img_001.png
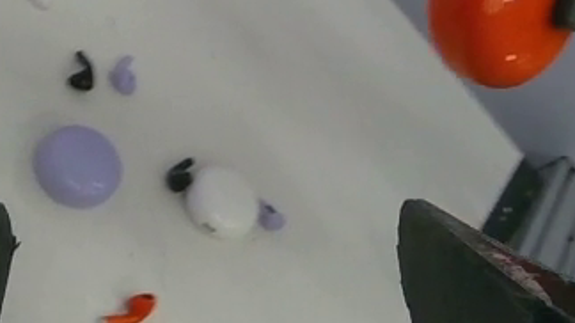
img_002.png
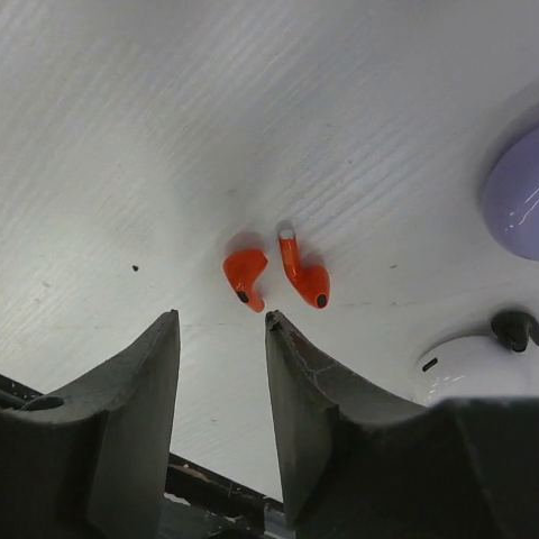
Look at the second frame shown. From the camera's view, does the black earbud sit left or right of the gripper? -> right
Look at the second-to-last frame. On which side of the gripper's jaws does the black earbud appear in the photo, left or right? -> left
